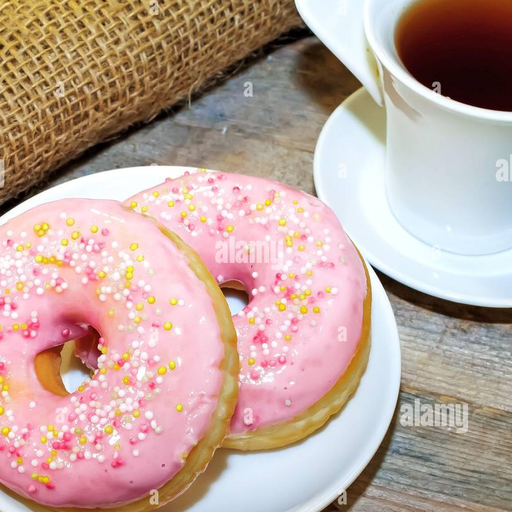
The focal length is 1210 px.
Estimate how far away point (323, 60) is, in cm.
50.6
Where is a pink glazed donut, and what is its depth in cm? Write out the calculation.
Position in the image: (133, 358)
Edges: (23, 214), (155, 505)
Apparent span = √((155 - 23)² + (505 - 214)²) = 320 px
Physical span ≈ 9.5 cm
Depth = focal length · physical span / apparent span = 1210 · 9.5 / 320 = 35.9 cm
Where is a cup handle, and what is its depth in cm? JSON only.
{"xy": [339, 21], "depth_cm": 42.1}
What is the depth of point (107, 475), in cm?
34.7
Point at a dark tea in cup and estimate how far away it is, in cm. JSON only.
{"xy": [499, 45], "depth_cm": 41.4}
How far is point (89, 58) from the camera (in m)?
0.451
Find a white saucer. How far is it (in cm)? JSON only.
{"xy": [230, 475], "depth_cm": 37.7}
